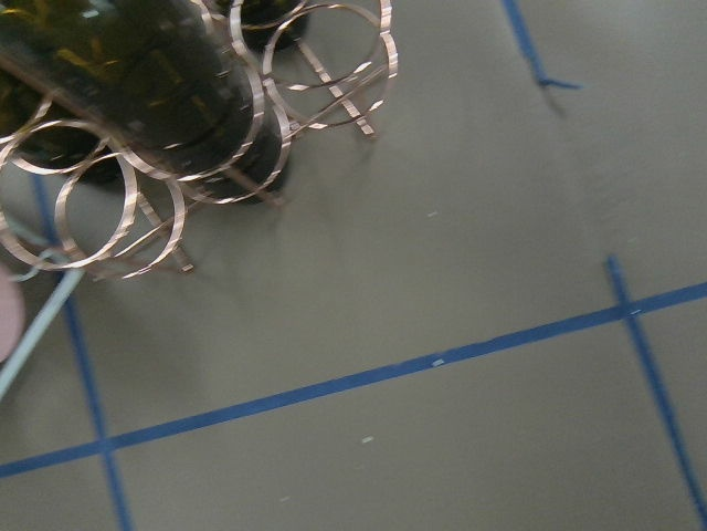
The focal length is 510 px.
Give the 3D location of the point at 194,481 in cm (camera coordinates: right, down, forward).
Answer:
(-11.8, 15.8, 38.1)

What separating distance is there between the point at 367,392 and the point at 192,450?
13.8 cm

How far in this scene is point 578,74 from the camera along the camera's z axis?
1.234 ft

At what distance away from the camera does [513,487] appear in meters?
0.355

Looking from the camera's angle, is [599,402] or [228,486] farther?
[228,486]

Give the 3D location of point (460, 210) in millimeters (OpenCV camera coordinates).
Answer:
(78, -42, 376)

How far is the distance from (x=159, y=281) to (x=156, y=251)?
0.077 feet

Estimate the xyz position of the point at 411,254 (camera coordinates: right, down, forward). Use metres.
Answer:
(0.042, -0.010, 0.377)

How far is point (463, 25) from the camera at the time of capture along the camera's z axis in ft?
1.275

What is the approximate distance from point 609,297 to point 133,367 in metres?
0.354

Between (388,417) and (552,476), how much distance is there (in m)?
0.119

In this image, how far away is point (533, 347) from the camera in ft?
1.187

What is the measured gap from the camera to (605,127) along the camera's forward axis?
371mm

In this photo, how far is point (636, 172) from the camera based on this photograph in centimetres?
36.5

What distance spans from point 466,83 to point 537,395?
0.762 feet

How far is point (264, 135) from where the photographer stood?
1.036 feet

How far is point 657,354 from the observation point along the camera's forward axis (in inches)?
13.86

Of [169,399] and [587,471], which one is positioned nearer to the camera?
[587,471]

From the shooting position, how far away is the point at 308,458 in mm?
373

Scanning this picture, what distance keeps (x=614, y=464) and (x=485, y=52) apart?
0.307 m

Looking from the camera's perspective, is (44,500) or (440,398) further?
(44,500)
